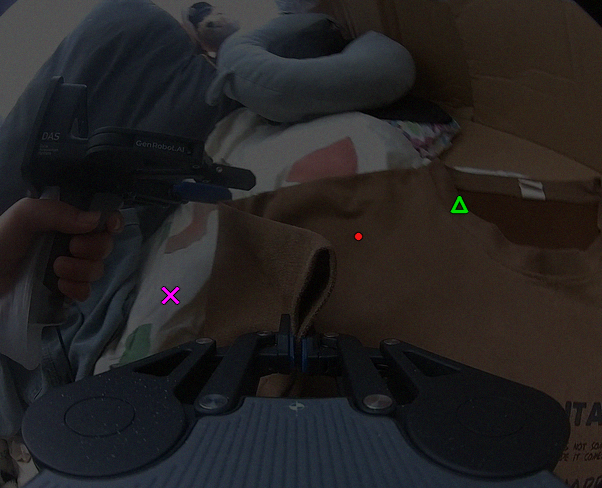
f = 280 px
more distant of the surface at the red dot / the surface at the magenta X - The surface at the magenta X
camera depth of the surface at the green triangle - 8 in
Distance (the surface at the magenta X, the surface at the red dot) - 8 in
